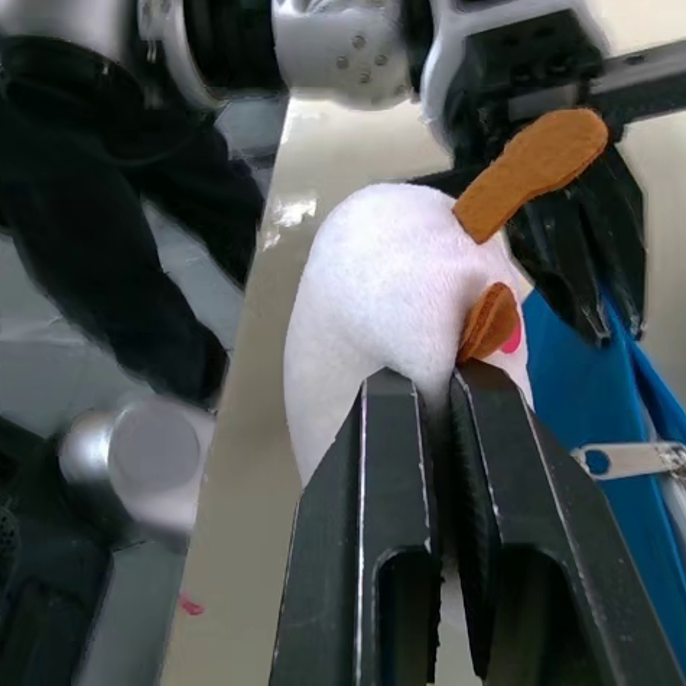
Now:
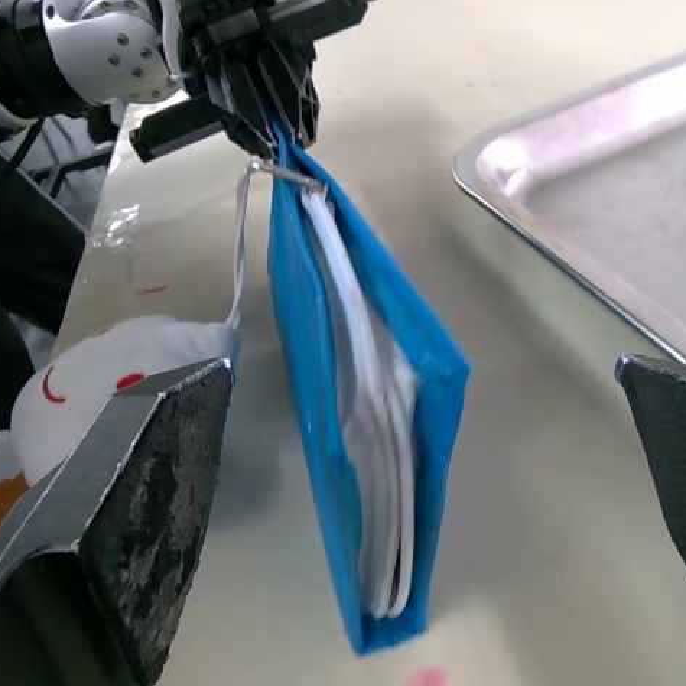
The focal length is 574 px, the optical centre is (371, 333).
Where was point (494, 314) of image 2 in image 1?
out of view
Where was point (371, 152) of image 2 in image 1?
hidden
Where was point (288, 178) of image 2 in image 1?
moved
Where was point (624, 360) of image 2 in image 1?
on the gripper
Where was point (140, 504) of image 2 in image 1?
on the gripper
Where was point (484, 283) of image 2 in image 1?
out of view
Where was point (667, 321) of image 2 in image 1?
out of view
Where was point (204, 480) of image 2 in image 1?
on the gripper
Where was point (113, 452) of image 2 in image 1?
on the gripper
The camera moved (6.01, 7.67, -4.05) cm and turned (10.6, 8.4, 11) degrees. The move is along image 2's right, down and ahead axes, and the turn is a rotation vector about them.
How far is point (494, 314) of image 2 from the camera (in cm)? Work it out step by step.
Same point in image 1: out of view, so can't triangulate
Depth ≈ 20.9 cm
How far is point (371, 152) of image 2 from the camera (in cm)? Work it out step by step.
Same point in image 1: hidden, so can't triangulate
Depth ≈ 33.2 cm
